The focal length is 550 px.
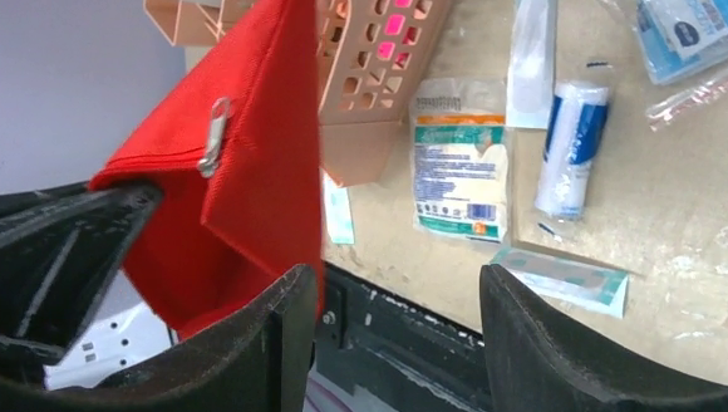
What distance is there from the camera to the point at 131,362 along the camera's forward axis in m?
0.51

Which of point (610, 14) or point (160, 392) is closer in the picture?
point (160, 392)

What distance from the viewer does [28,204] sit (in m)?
0.23

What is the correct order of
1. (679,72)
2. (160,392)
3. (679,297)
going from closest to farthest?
(160,392)
(679,72)
(679,297)

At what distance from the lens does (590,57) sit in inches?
12.89

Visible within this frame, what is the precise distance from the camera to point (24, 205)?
0.23 metres

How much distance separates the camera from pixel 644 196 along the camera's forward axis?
0.32m

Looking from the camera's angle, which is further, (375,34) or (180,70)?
(180,70)

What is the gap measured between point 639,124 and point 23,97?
67.4 centimetres

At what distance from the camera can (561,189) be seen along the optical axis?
32.7 centimetres

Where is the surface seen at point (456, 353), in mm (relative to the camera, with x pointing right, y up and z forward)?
(78, -124, 451)

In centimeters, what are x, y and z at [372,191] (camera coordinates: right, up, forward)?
(0.9, 1.3, 50.4)

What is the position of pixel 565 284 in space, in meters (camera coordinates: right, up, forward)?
(0.129, -0.050, 0.338)

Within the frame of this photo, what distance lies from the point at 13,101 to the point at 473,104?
1.843 feet

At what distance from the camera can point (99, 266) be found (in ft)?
0.80

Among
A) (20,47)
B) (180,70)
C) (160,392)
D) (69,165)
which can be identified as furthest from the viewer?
(180,70)

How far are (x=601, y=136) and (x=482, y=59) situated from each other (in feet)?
0.35

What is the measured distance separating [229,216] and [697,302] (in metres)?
0.27

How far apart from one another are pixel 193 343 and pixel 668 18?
287 mm

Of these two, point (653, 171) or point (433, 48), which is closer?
point (653, 171)

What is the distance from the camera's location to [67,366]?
19.04 inches

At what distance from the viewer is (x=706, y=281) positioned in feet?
0.97

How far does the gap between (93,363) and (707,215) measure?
495 millimetres
